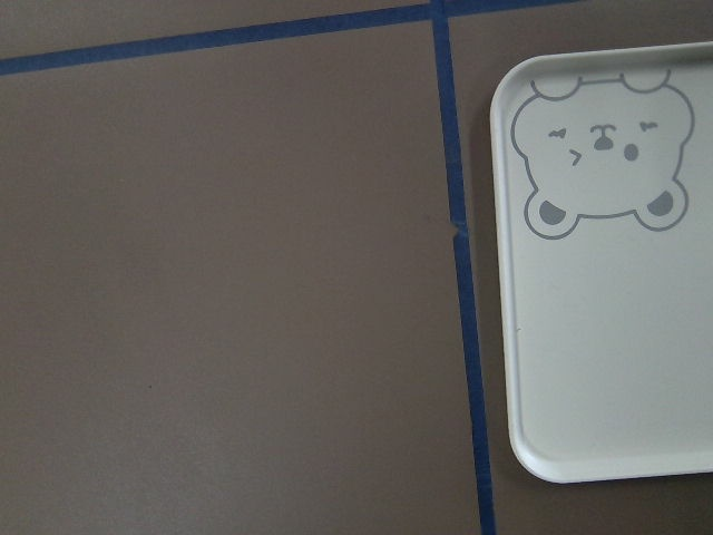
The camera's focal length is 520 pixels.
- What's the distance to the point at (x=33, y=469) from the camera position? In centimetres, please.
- 35.7 cm
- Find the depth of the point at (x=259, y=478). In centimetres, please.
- 35.1 cm
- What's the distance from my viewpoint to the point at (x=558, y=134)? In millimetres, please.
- 324 mm
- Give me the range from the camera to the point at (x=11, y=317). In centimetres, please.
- 34.9 cm
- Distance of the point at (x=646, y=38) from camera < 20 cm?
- No
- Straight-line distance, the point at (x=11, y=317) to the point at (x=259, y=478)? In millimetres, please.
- 200 mm
